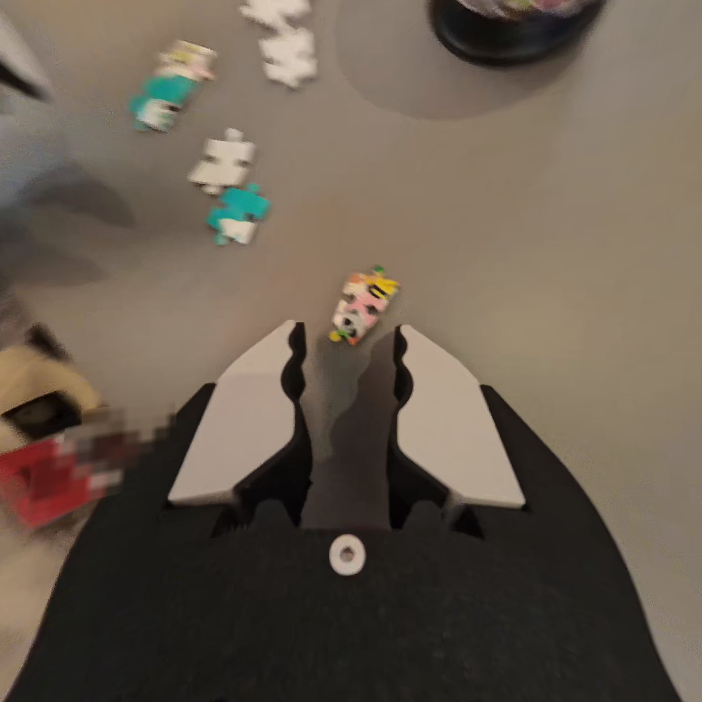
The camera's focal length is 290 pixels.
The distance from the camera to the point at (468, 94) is 15.8 centimetres.
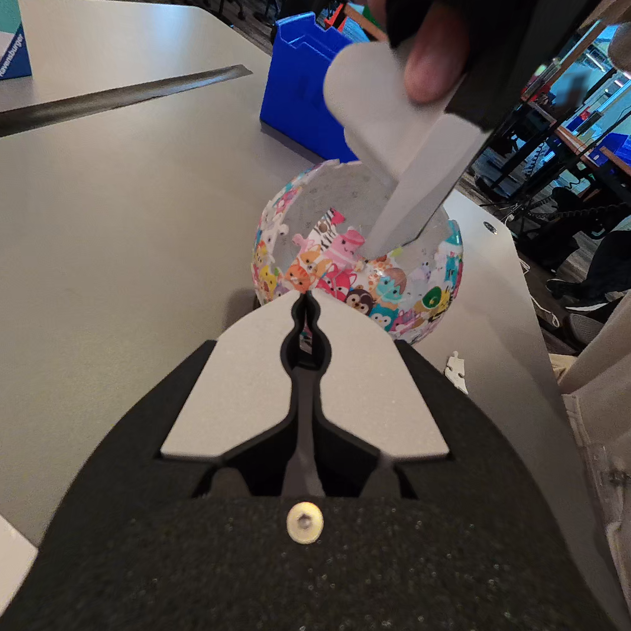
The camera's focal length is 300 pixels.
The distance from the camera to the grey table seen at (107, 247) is 20.0 centimetres.
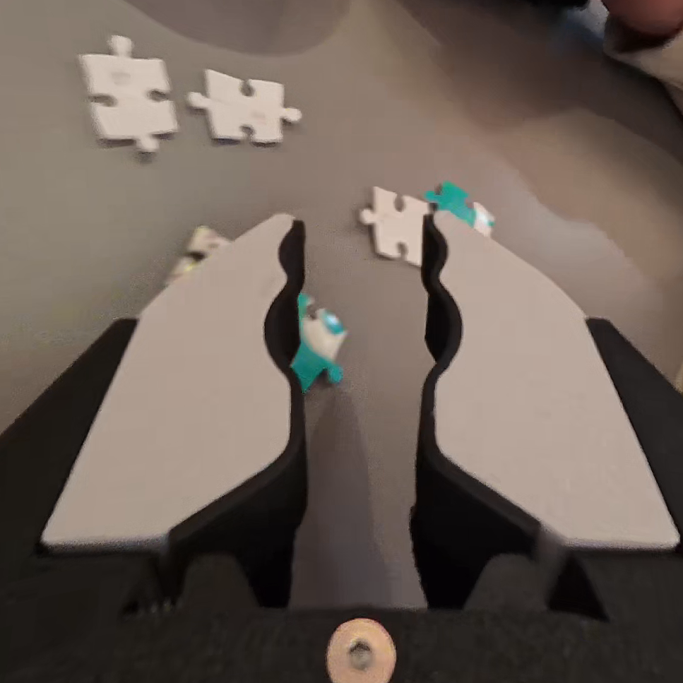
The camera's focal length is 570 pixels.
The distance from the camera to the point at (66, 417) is 8.0 centimetres.
